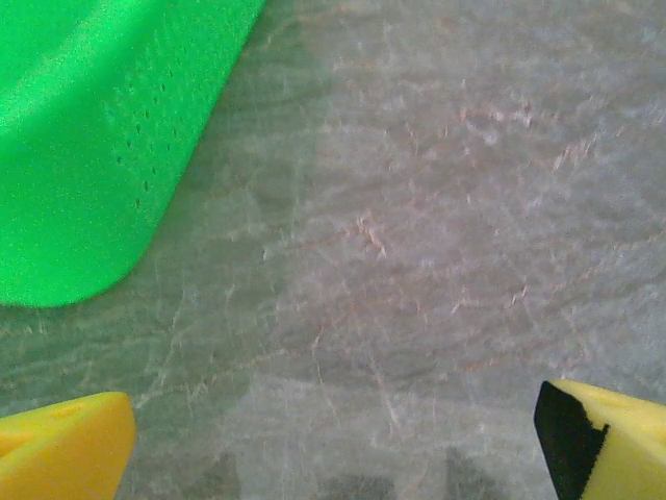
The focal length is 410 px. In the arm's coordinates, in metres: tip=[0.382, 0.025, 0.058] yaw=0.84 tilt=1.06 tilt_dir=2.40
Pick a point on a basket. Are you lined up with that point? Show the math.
Basket: at (111, 83)
Where the gripper would land if lowered straight down: (334, 440)
Gap right in the picture ~ -0.053 m
Gap up in the picture ~ 0.064 m
Picture right, in the arm's axes = (cos(yaw), sin(yaw)) = (cos(0.84), sin(0.84)) = (0.667, 0.745)
Picture up, in the arm's axes = (-sin(yaw), cos(yaw)) = (-0.745, 0.667)
Move = gap right * picture right + gap up * picture up = -0.053 * (0.667, 0.745) + 0.064 * (-0.745, 0.667) = (-0.083, 0.003) m
New position = tip + move = (0.382, 0.025) + (-0.083, 0.003) = (0.299, 0.028) m
Length of the move = sqrt((-0.083)**2 + 0.003**2) = 0.083 m
Lined up (within 0.02 m)? 0.083 >= 0.02, so no
